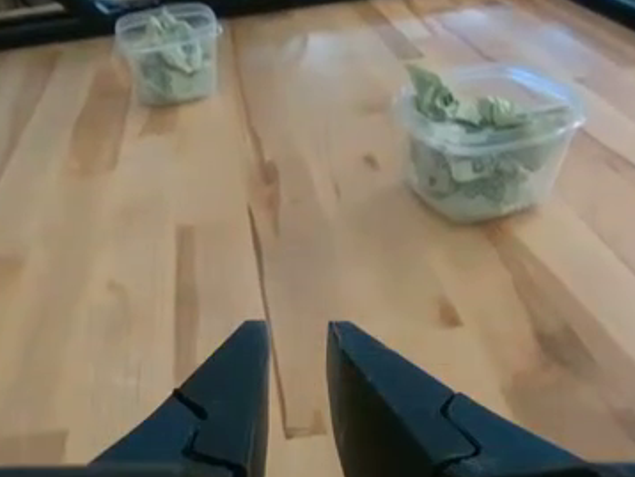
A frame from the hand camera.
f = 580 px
**Alignment to the sachets at 479,123, two components please: lateral and vertical. No need to be exact.**
11cm to the right and 1cm up to line up with the sachets at 479,123.

**Quick one: depth of the sachets at 479,123? No need to be exact.**
30cm, roughly.

